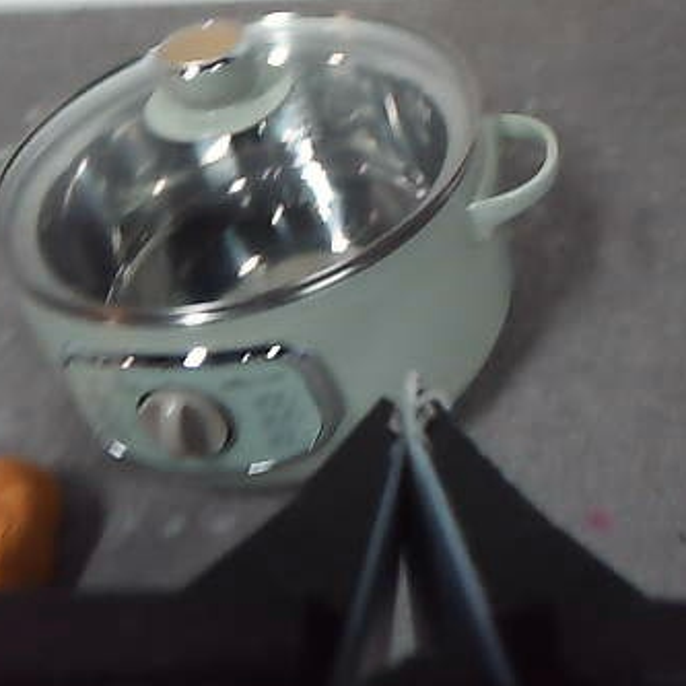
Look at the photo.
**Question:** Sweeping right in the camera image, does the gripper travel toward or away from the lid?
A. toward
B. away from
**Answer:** B.

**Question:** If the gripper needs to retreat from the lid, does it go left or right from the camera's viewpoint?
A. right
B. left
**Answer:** A.

